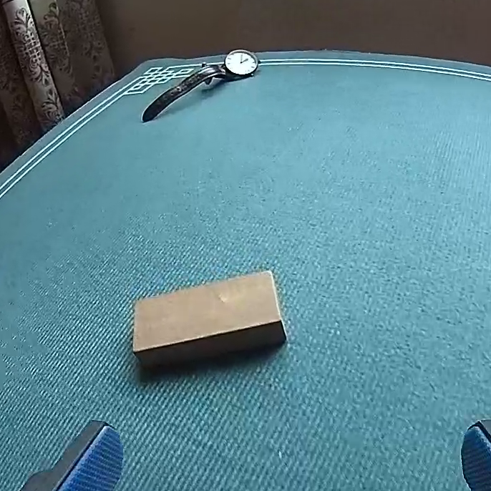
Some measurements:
If the items were listed from top to bottom as they appear in the image, would the brown wooden block at (208, 317) come after the wristwatch?
=> yes
Of the wristwatch and the brown wooden block at (208, 317), is the wristwatch the one that isn't nearer the camera?
=> yes
